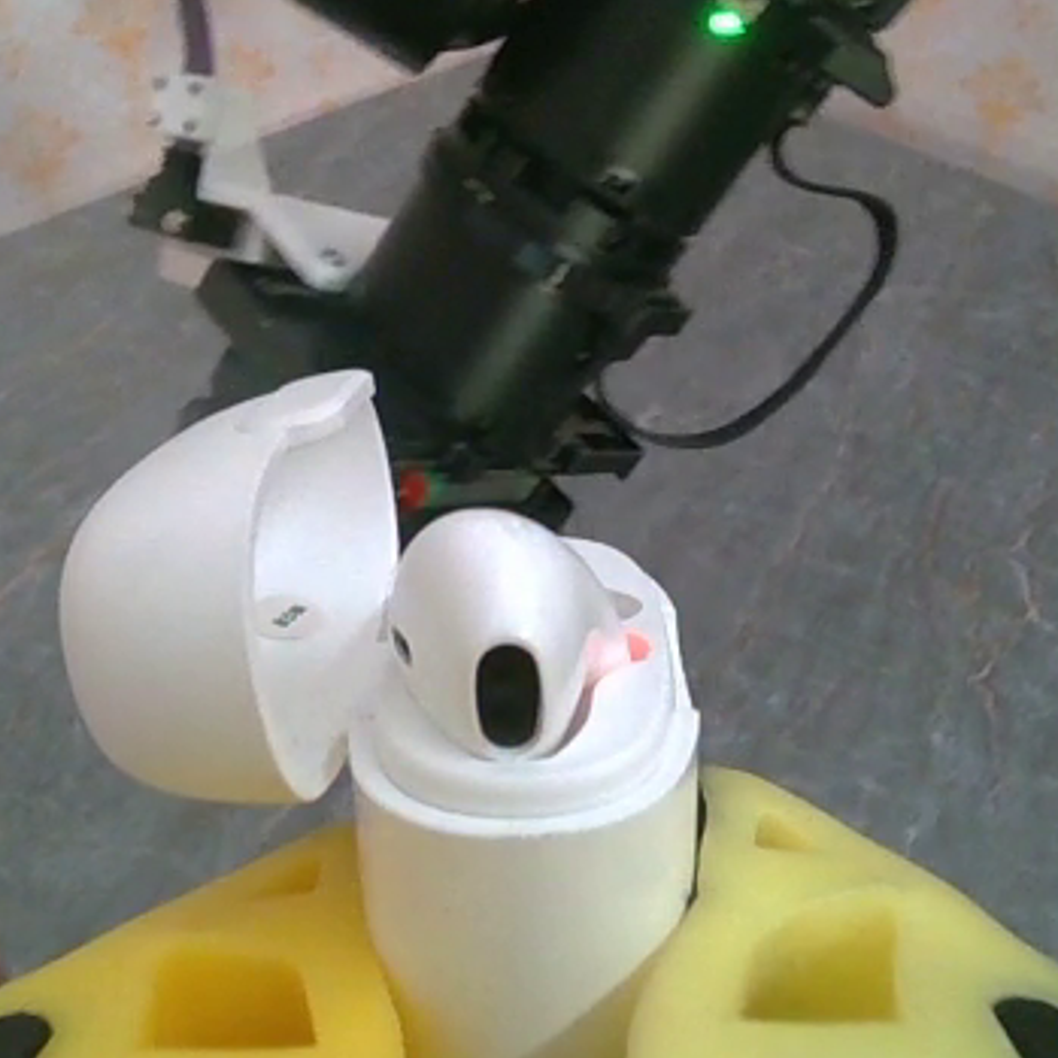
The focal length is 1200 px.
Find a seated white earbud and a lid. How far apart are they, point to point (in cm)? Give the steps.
Seated white earbud: at (504, 626), depth ~ 6.3 cm
Lid: at (228, 574), depth ~ 6.3 cm
Offset across the image ~ 1.5 cm
Depth offset = 6.3 - 6.3 = 0.0 cm
Distance = sqrt(offset across the image**2 + depth offset**2) = sqrt(1.5**2 + 0.0**2) = 1.5 cm
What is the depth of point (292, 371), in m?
0.234
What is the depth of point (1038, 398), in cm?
59.3
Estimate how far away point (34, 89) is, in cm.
68.4
